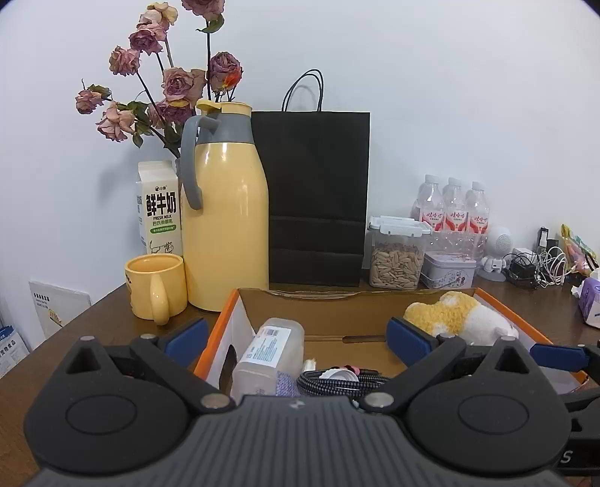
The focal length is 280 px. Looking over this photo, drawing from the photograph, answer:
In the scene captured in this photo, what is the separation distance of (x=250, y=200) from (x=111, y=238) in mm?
535

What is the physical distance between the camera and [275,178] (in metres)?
0.502

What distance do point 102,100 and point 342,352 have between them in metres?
0.636

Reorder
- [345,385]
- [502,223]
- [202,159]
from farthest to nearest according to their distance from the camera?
[502,223]
[202,159]
[345,385]

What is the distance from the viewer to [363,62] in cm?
51.1

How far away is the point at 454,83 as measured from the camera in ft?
1.648

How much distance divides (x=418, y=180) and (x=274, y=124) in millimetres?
338

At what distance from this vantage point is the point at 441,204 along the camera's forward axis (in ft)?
1.841

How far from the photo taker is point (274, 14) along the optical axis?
48.6 cm

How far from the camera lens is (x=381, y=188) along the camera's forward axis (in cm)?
59.0

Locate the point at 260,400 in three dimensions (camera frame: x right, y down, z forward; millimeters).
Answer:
(-9, 35, 59)

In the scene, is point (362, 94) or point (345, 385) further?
point (362, 94)

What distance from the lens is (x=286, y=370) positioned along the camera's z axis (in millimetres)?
203

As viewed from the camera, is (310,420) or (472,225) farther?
(472,225)

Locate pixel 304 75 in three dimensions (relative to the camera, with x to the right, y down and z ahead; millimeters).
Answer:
(13, -380, 525)

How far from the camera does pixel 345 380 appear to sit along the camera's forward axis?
0.608 ft

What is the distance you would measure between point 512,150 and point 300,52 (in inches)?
22.75

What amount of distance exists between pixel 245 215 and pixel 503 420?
1.242 ft

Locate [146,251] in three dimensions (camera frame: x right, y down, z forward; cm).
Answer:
(-27.7, 0.1, 45.9)

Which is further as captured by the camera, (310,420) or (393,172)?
(393,172)

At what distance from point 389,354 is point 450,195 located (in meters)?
0.428

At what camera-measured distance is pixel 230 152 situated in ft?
1.204

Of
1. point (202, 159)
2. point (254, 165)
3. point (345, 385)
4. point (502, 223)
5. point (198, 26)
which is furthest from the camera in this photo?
point (502, 223)
